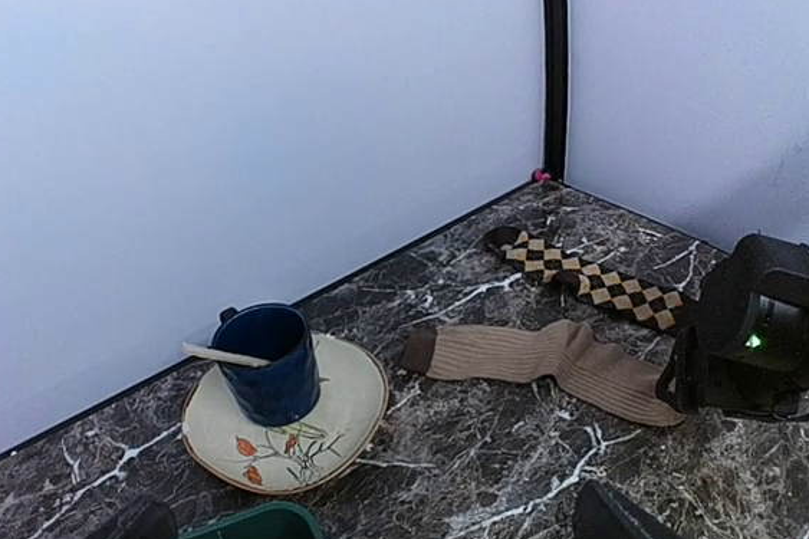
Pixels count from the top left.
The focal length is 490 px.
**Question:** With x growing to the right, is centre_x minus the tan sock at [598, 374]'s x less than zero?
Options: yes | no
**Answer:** yes

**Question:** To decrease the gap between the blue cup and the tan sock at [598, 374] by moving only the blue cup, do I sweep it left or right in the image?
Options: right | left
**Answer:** right

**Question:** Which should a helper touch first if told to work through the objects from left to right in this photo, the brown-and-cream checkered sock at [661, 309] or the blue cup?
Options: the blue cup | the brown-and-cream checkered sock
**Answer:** the blue cup

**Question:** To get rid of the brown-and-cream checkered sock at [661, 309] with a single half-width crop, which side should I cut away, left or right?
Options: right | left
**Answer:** right

